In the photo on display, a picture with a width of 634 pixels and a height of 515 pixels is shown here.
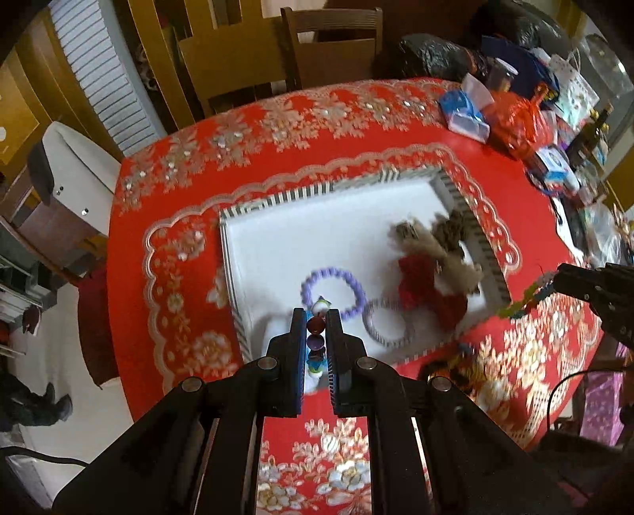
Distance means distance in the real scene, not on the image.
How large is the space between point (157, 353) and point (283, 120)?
393 millimetres

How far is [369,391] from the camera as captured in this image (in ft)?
0.237

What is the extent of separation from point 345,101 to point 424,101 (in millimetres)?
192

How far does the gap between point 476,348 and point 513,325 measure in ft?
0.239

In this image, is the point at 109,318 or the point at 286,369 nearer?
the point at 286,369

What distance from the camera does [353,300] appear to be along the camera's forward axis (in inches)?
9.75

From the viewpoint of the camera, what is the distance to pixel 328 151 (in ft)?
1.108

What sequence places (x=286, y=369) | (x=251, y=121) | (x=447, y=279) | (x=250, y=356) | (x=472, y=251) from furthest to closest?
(x=251, y=121), (x=472, y=251), (x=447, y=279), (x=250, y=356), (x=286, y=369)

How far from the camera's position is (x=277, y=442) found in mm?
191

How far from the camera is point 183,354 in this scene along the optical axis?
226mm

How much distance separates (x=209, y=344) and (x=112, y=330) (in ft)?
0.486

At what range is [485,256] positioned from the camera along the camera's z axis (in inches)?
10.29

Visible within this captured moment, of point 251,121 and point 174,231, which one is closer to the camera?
point 174,231

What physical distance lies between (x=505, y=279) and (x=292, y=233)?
272 millimetres

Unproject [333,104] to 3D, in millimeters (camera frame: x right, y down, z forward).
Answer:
(36, -289, 389)

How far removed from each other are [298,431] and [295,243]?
0.202 metres

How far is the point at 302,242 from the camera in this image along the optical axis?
27.6 centimetres

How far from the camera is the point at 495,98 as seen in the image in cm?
28.8

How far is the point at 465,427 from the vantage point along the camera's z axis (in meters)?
0.051

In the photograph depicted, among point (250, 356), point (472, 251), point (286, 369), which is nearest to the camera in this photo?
point (286, 369)

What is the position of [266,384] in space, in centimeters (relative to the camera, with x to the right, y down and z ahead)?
(-1.6, 4.2, 7.5)

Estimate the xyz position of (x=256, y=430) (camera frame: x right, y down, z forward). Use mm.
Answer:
(-16, 48, 55)
